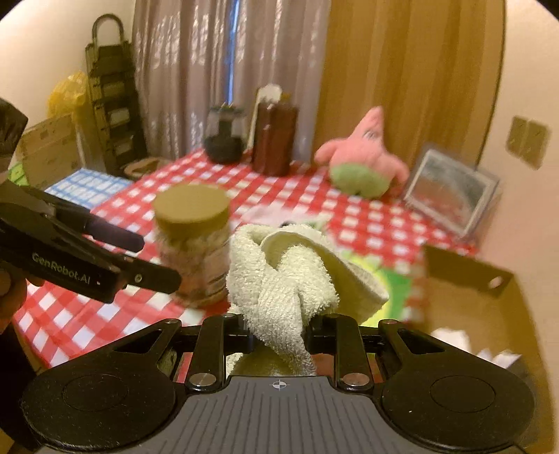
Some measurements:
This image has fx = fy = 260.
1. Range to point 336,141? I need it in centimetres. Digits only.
60.5
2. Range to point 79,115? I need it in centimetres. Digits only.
134.1
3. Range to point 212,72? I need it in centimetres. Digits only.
145.4
